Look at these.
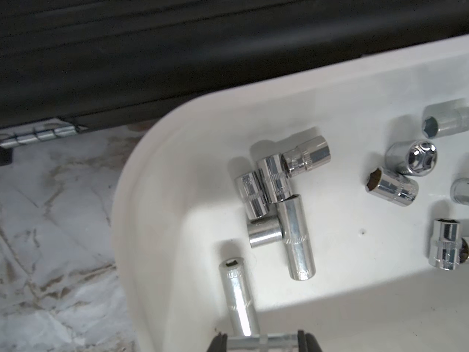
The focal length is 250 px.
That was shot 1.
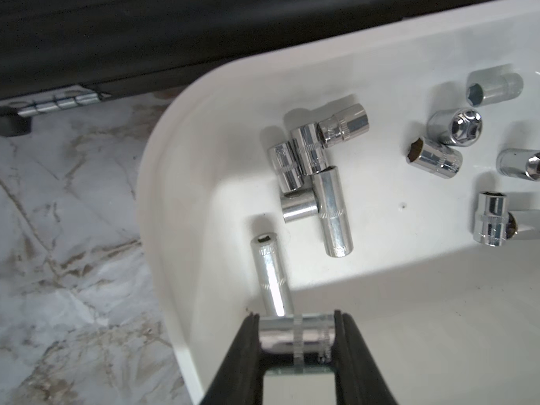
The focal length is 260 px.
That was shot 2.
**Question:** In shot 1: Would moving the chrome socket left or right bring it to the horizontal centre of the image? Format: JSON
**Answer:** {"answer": "left"}

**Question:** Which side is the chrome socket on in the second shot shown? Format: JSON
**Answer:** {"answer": "right"}

